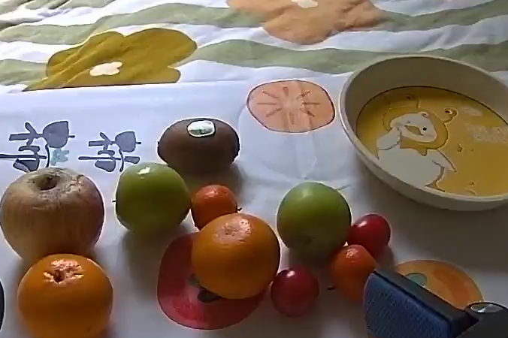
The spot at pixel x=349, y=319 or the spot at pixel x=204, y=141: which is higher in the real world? the spot at pixel x=204, y=141
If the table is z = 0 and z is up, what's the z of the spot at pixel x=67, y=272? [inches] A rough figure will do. 2 inches
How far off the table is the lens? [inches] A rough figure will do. 13 inches
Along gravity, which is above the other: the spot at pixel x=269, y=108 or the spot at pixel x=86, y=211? the spot at pixel x=86, y=211
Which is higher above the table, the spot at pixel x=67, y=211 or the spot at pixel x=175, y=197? the spot at pixel x=67, y=211
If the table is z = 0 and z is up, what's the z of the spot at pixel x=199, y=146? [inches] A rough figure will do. 1 inch
